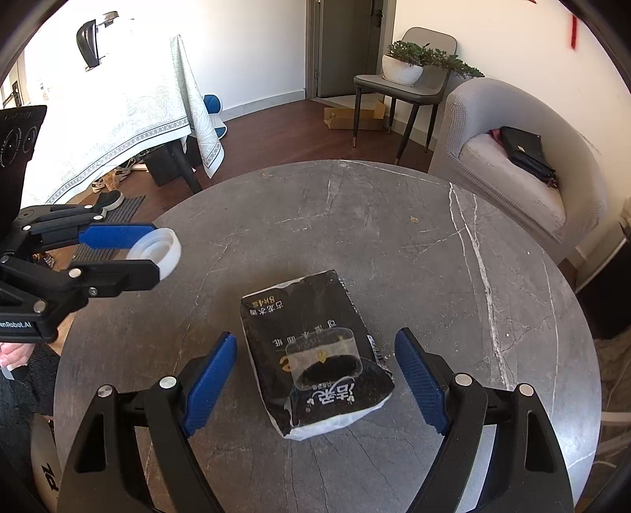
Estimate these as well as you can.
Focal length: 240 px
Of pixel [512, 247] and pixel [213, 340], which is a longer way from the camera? pixel [512, 247]
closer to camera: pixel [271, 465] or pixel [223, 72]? pixel [271, 465]
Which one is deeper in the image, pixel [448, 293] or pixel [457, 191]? pixel [457, 191]
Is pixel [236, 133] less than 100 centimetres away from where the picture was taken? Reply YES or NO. NO.
